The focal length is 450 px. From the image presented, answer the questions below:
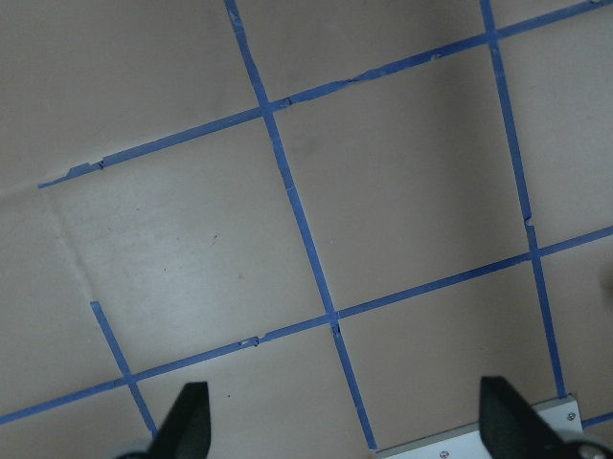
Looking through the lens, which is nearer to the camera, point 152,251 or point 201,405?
point 201,405

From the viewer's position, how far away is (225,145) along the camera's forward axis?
1.509 feet

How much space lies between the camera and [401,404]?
53.9cm

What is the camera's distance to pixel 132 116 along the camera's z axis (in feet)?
1.475

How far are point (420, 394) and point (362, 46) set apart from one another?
401 millimetres

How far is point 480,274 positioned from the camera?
0.504 metres

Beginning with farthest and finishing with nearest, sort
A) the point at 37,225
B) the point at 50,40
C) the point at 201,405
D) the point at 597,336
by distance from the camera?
the point at 597,336
the point at 37,225
the point at 50,40
the point at 201,405

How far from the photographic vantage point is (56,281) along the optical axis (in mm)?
487

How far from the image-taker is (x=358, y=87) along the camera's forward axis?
0.452 meters

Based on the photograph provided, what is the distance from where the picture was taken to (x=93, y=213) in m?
0.471

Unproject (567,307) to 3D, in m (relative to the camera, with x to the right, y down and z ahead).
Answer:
(0.301, 0.091, 0.517)

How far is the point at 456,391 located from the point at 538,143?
302 mm

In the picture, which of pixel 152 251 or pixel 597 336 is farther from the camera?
pixel 597 336

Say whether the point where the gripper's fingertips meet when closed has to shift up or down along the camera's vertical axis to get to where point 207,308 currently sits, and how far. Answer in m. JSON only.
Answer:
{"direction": "down", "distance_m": 0.031}

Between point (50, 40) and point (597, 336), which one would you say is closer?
point (50, 40)

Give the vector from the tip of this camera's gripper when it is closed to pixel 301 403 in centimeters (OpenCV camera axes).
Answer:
(-2.0, 15.0, 37.3)

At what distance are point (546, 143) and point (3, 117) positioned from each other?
0.560 metres

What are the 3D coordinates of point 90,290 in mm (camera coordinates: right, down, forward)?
(-240, 67, 490)

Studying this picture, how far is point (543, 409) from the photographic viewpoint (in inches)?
21.28

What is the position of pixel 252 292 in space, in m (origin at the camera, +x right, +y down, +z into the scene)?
(-0.063, 0.070, 0.498)

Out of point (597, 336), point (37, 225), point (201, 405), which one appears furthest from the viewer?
point (597, 336)

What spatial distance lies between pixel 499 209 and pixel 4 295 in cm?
55.2

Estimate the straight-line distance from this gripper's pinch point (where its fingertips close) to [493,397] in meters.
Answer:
0.052

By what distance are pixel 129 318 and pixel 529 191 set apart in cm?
46.2

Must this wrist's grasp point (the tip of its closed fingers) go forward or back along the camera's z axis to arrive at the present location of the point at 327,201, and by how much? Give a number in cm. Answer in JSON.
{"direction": "forward", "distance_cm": 31.7}

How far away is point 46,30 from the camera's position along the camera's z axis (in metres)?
0.428

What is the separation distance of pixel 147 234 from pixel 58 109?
152 millimetres
